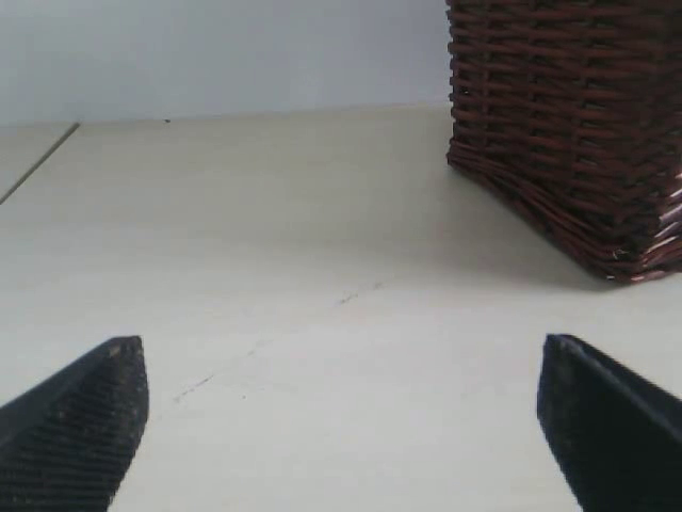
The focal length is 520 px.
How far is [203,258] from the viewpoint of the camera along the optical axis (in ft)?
1.43

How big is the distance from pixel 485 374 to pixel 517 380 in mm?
18

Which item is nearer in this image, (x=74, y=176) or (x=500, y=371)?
(x=500, y=371)

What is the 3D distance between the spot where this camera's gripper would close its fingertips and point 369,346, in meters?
0.23

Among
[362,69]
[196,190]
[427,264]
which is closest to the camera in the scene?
[427,264]

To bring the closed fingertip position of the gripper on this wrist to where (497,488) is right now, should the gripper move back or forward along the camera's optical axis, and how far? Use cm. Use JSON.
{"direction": "forward", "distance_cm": 14.4}

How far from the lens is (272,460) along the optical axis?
0.28 metres

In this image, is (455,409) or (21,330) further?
(21,330)

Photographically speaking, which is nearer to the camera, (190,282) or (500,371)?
(500,371)

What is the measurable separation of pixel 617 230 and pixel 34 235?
0.48 metres

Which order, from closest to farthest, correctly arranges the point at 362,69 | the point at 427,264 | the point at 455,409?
the point at 455,409
the point at 427,264
the point at 362,69

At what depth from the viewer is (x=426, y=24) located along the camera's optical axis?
1.973 feet

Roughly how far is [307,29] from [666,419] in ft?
1.95

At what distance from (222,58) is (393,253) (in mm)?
359

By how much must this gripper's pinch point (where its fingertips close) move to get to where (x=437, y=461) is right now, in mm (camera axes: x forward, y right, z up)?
(157, 50, -88)

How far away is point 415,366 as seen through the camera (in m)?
0.33

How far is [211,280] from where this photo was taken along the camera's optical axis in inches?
16.24

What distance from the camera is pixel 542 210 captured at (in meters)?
0.41

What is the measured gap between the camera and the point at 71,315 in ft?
1.29

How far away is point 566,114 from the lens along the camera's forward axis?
38.4 centimetres

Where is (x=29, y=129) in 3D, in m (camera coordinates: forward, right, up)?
(0.681, -0.398, 0.132)

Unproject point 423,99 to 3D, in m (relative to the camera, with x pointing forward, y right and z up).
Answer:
(0.654, 0.105, 0.165)

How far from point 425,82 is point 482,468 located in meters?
0.48

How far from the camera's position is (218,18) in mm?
605

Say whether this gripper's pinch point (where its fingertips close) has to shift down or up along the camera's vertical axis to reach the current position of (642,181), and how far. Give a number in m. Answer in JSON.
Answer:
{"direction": "up", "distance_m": 0.064}

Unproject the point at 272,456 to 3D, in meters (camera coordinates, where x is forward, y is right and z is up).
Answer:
(0.287, -0.036, -0.122)

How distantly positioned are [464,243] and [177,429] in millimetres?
251
